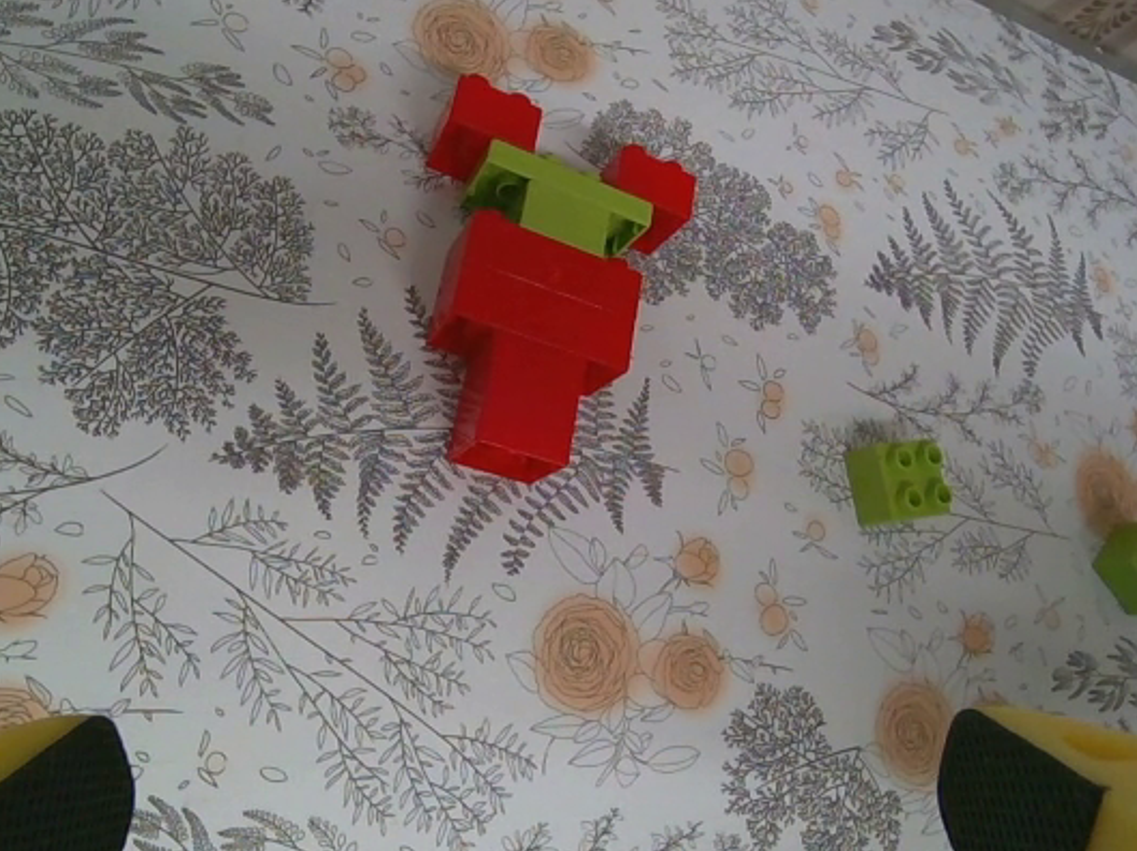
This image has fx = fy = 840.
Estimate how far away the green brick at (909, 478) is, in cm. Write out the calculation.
True span: about 3.7 cm
Endpoints: (851, 489), (943, 473)
Span in the image = sqrt((943 - 851)^2 + (489 - 473)^2) = 93 px
Distance from the camera = focal length * true span / span in the image = 840 * 3.7 / 93 = 33.4 cm
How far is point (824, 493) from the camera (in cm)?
34.1
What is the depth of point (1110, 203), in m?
0.463
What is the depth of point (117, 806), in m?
0.093
